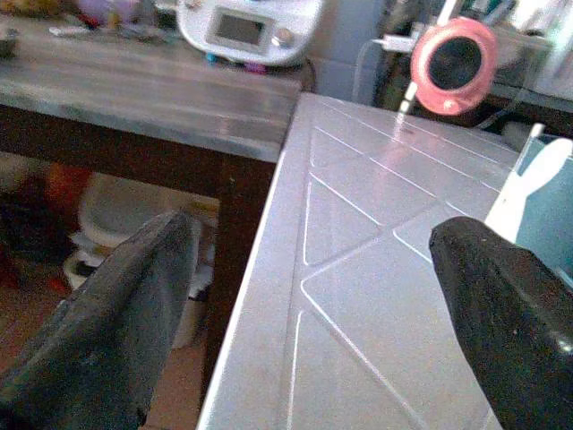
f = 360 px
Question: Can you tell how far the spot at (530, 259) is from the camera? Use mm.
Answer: It's about 73 millimeters away.

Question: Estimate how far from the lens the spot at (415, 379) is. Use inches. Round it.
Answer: 6 inches, roughly.

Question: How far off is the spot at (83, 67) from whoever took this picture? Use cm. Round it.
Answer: 49 centimeters from the camera.

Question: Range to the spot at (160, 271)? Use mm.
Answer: Maybe 76 millimeters.

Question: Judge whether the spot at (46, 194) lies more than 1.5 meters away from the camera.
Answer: No.

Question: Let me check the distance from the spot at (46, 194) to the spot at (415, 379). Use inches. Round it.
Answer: Around 44 inches.

